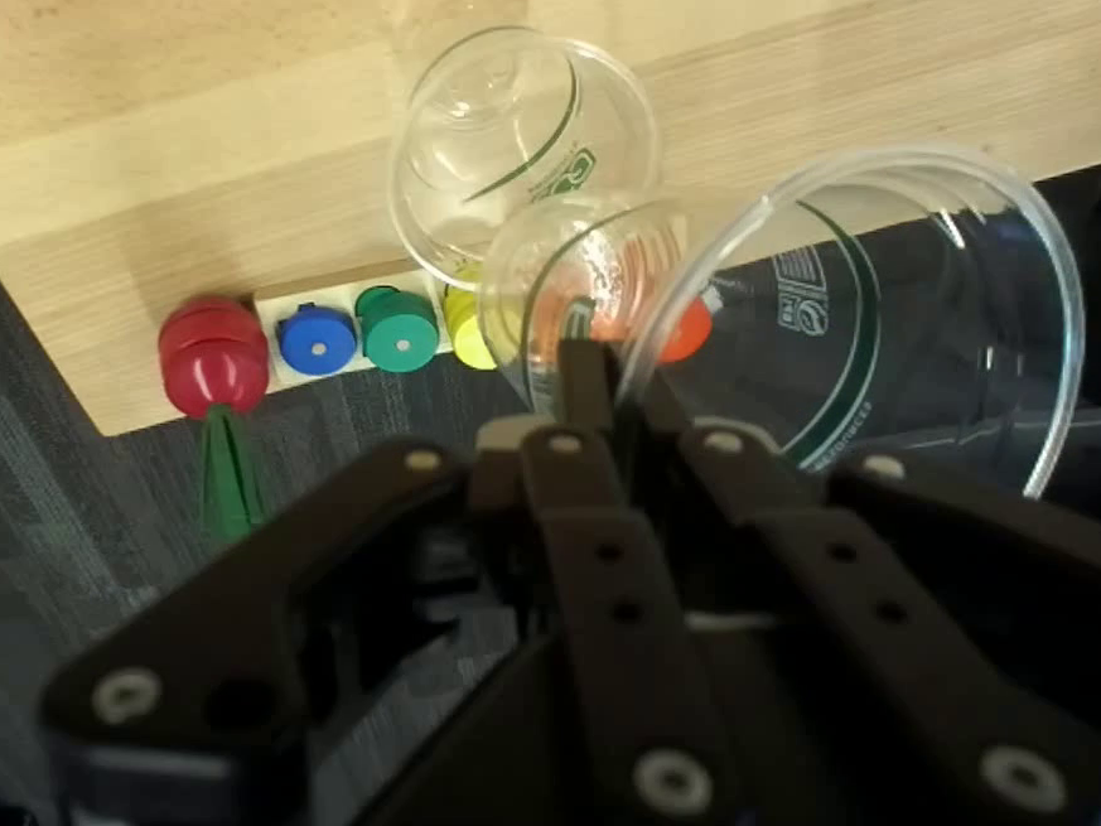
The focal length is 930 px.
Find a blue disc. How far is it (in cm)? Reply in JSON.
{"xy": [317, 332], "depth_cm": 44.1}
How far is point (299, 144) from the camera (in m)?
0.403
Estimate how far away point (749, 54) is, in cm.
41.1
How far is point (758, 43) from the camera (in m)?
0.408
